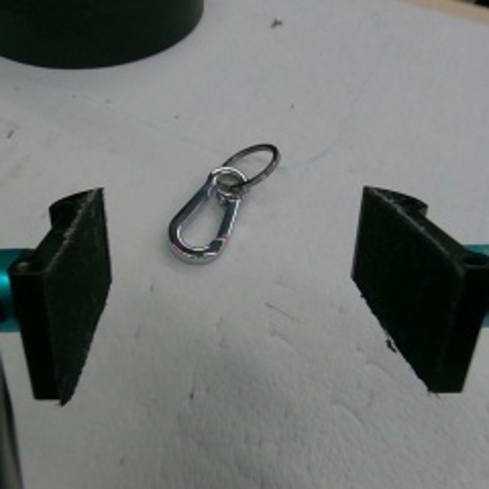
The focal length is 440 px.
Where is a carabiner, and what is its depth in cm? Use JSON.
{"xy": [198, 255], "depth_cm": 16.7}
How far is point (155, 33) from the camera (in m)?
0.25
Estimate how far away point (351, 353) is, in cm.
14.8
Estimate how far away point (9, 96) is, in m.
0.23
